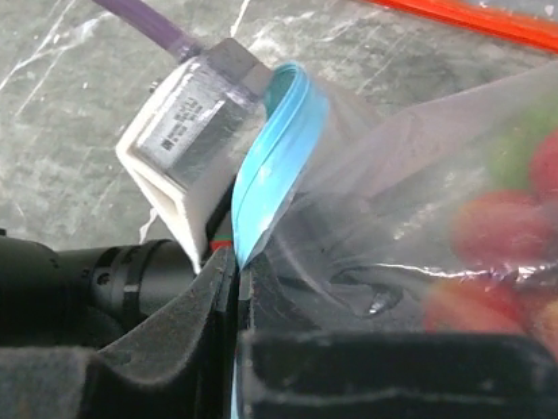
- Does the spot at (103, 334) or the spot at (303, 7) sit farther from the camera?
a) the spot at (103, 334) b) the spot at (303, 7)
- b)
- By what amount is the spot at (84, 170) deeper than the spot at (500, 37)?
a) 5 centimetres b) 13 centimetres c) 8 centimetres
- c)
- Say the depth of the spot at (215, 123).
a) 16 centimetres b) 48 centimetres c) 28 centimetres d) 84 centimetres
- a)
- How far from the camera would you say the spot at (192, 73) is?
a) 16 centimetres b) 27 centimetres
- a)
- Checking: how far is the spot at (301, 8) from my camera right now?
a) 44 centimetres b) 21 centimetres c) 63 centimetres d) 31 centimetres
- d)
